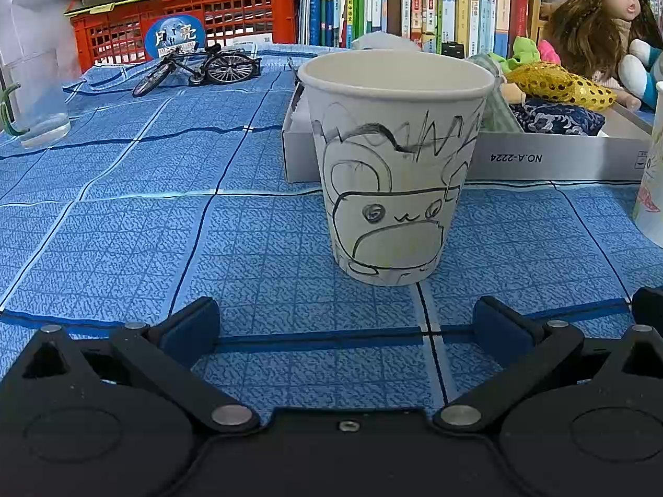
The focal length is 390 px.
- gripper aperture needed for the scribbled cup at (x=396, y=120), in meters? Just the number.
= 0.059
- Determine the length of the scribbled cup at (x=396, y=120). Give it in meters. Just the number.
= 0.104
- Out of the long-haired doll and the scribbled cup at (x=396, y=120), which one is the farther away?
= long-haired doll
